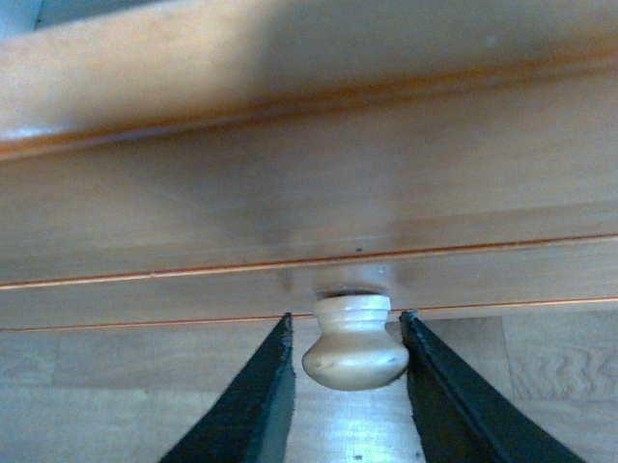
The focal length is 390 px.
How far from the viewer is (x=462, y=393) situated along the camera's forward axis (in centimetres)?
7.0

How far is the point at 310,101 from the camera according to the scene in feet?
0.164

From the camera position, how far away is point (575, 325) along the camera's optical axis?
365 mm

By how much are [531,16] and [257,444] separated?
71 millimetres

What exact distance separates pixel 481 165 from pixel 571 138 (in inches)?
0.48

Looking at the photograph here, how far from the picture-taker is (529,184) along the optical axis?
66 mm

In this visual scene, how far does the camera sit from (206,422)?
0.064 meters

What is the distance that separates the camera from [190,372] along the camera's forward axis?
0.430 m

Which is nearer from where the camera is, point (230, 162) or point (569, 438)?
point (230, 162)

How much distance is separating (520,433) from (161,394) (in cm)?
44.3

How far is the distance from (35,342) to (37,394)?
0.209 feet

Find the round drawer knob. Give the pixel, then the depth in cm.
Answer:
(353, 344), 8.6 cm

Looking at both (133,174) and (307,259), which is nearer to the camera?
(133,174)

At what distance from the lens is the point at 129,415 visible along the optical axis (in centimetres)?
42.9

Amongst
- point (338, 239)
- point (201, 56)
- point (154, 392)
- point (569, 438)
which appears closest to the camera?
point (201, 56)

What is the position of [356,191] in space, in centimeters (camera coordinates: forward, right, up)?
(6.8, 0.8, 0.8)

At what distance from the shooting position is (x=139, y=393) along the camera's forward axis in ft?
1.428

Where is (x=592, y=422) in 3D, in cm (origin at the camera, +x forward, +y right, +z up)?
(33.8, 25.1, -16.5)
